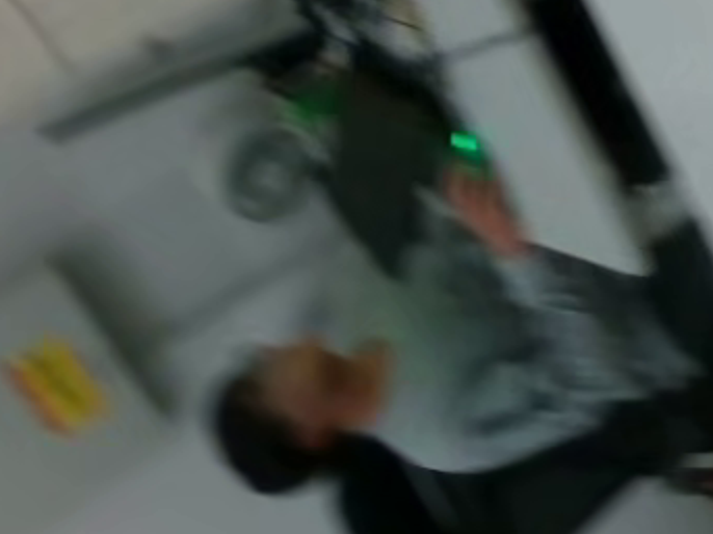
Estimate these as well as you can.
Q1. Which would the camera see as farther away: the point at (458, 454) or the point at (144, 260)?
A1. That's the point at (144, 260).

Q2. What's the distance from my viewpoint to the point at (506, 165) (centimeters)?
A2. About 147 cm.

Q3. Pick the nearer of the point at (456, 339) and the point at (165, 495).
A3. The point at (456, 339) is nearer the lens.

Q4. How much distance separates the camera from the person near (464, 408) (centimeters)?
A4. That's 185 cm.

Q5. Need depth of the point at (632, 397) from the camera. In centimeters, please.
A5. The point at (632, 397) sits about 173 cm away.

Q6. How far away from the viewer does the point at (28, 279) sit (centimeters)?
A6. It's roughly 278 cm from the lens.

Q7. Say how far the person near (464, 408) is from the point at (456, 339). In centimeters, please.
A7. I get 10 cm.

